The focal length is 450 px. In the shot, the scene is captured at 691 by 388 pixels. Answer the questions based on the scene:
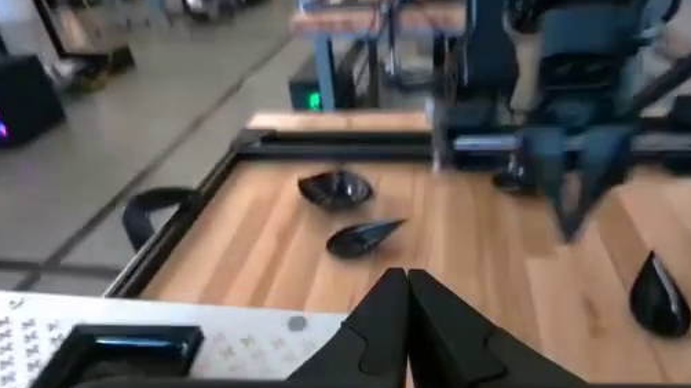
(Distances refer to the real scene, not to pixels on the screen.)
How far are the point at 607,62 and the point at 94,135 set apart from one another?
3484 millimetres

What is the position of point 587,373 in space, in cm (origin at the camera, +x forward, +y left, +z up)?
(35.0, -20.1, -14.9)

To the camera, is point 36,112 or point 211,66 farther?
point 211,66

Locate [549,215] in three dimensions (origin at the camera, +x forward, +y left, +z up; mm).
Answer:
(535, -253, -26)

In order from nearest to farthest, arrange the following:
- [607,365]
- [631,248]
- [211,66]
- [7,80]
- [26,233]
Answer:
[607,365] → [631,248] → [26,233] → [7,80] → [211,66]

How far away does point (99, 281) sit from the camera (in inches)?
73.17

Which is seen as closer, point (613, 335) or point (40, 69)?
point (613, 335)

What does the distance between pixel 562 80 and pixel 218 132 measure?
288.8 centimetres

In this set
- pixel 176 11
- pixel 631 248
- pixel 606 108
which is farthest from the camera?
pixel 176 11

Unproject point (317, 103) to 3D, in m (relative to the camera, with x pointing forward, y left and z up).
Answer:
(2.141, 0.129, 0.424)

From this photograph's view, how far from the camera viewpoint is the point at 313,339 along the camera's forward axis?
221mm

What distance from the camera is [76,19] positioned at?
460.3cm

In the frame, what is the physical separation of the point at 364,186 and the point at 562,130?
33.6 centimetres

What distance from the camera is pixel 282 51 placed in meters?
4.444

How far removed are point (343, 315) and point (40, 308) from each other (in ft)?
0.573

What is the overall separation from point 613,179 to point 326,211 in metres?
0.365

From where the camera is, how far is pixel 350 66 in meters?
2.131

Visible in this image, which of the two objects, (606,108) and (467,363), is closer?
(467,363)

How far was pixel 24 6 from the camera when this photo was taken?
4236mm

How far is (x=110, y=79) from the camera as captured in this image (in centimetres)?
425.4

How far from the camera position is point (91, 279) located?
187.4cm

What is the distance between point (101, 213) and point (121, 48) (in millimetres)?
2690

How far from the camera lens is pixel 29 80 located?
10.386ft
